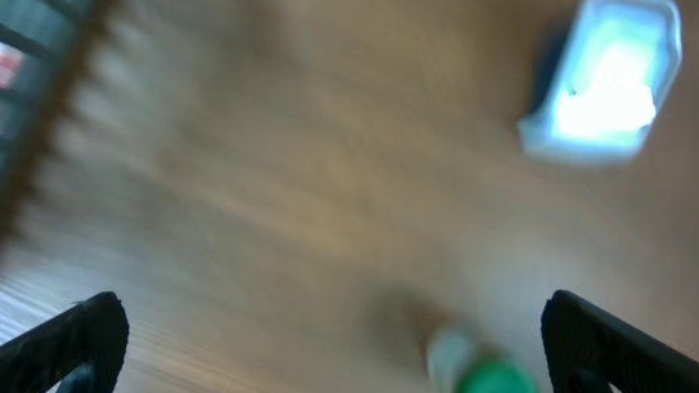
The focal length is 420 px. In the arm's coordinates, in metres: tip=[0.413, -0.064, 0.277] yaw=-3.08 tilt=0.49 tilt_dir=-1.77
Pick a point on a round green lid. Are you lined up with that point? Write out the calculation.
Round green lid: at (497, 379)
Going straight down, the gripper lands at: (291, 209)
Offset right in the picture: about 0.157 m
Offset up in the picture: about -0.124 m
Picture right, in the arm's axes = (cos(yaw), sin(yaw)) = (cos(-3.08), sin(-3.08)) = (-0.998, -0.062)
Picture up, in the arm's axes = (-sin(yaw), cos(yaw)) = (0.062, -0.998)
Move = offset right * picture right + offset up * picture up = 0.157 * (-0.998, -0.062) + (-0.124) * (0.062, -0.998) = (-0.164, 0.114) m
New position = tip + move = (0.413, -0.064) + (-0.164, 0.114) = (0.249, 0.050) m
Distance to move = sqrt((-0.164)^2 + 0.114^2) = 0.200 m
Lined up (within 0.02 m)? 0.200 >= 0.02, so no
